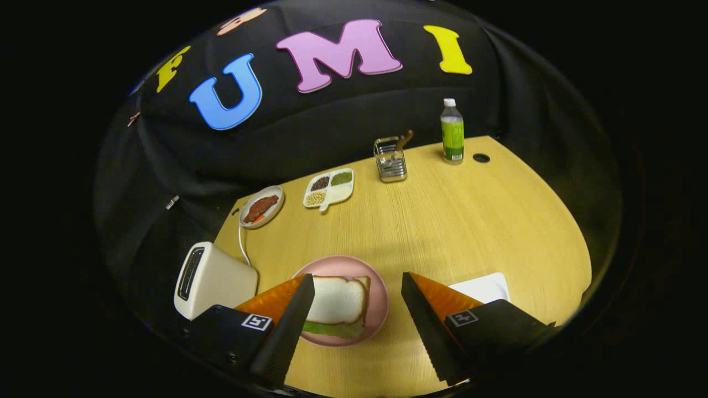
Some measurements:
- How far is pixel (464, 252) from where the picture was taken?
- Looks like 26.8 centimetres.
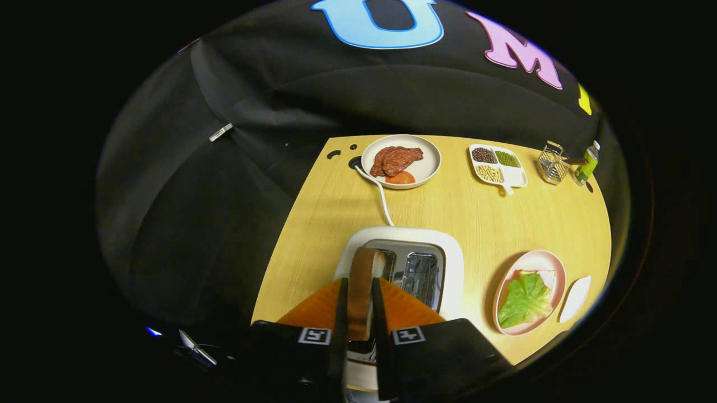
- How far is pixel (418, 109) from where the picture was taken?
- Looks like 46.5 centimetres.
